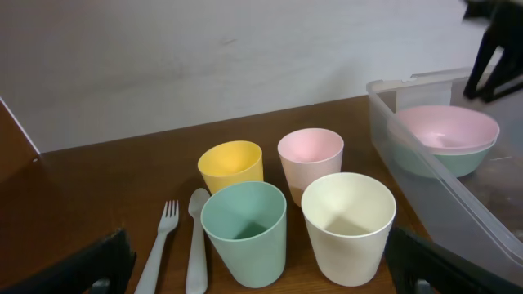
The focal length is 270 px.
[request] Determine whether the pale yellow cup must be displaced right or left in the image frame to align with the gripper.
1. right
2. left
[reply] 1. right
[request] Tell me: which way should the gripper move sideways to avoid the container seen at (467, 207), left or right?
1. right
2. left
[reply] 2. left
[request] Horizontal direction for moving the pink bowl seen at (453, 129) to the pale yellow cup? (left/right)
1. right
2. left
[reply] 2. left
